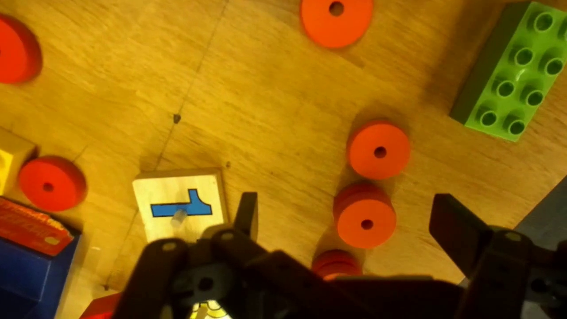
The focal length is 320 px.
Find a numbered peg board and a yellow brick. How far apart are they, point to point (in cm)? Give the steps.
Numbered peg board: pixel (174, 191), depth ≈ 20.3 cm
Yellow brick: pixel (16, 149), depth ≈ 19.6 cm
Difference across the image ≈ 9.6 cm
Depth difference = 20.3 - 19.6 = 0.7 cm
Straight-line distance = √(difference across the image² + depth difference²) = √(9.6² + 0.7²) = 9.6 cm
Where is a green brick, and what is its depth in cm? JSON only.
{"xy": [518, 67], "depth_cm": 16.0}
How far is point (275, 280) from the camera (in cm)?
8.6
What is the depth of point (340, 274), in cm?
21.3
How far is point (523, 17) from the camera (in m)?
0.15
